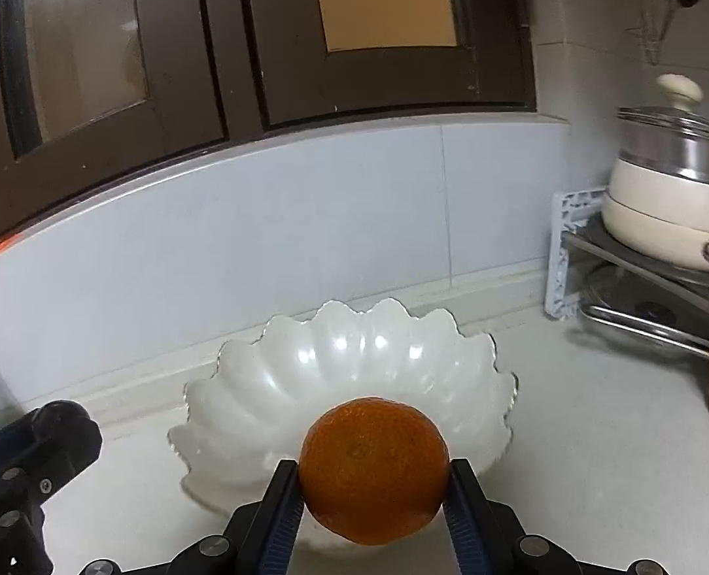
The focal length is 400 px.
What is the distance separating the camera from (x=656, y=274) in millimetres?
300

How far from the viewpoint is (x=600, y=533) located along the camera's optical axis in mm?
215

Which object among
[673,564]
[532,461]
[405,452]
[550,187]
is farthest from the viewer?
[550,187]

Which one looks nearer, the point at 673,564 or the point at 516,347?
the point at 673,564

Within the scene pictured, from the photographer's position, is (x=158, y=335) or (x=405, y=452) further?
(x=158, y=335)

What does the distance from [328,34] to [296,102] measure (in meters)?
0.093

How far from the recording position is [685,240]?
0.907 feet

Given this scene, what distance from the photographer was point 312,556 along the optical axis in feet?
0.805

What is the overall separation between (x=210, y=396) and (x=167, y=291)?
127 mm

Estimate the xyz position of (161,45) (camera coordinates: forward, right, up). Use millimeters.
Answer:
(353, -211, 279)

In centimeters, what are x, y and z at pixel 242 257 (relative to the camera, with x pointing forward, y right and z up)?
(40.9, -11.5, 3.3)

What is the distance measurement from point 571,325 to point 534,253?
106 millimetres

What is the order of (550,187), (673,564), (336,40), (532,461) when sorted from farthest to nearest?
(550,187) → (336,40) → (532,461) → (673,564)

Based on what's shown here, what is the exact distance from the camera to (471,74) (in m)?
0.452

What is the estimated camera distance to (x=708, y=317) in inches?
12.45

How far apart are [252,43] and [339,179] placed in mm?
196

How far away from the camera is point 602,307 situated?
359 mm

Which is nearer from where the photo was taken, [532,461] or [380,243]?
[532,461]

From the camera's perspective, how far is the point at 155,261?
38.2 centimetres

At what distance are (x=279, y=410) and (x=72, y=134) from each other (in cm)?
39.8

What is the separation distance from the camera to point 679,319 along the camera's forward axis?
0.383 meters

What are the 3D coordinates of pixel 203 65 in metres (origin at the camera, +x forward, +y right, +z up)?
(0.377, -0.164, 0.253)

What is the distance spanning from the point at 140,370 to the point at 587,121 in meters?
0.634
